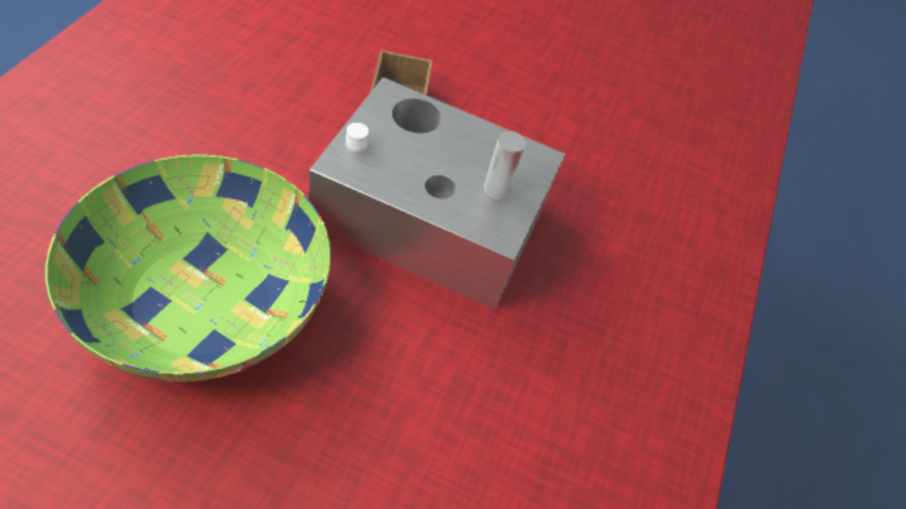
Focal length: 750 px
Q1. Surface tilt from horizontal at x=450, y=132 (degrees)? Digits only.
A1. 0

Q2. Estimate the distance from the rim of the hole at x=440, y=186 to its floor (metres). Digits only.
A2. 0.018

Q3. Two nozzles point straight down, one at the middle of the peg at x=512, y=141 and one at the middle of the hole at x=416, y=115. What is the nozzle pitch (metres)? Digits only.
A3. 0.093

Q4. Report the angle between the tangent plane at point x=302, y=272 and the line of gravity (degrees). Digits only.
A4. 45

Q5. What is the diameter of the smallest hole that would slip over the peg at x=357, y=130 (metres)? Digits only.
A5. 0.016

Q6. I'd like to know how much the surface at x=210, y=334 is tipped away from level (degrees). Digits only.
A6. 0

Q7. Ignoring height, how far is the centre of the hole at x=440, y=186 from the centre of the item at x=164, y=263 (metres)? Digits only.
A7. 0.179

